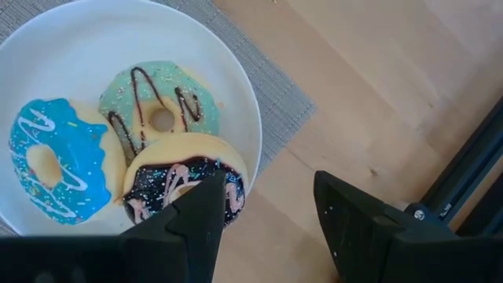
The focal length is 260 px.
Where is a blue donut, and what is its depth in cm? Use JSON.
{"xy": [48, 125], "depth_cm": 14.4}
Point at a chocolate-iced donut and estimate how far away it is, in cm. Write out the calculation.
Position in the image: (170, 167)
Edges: (126, 176), (248, 180)
Span in the image = √((248 - 126)² + (180 - 176)²) = 122 px
True span ≈ 7.7 cm
Depth = focal length · true span / span in the image = 260 · 7.7 / 122 = 16.4 cm
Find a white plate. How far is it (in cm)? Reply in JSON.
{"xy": [67, 52], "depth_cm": 18.9}
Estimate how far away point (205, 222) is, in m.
0.071
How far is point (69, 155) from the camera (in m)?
0.142
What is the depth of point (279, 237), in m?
0.233
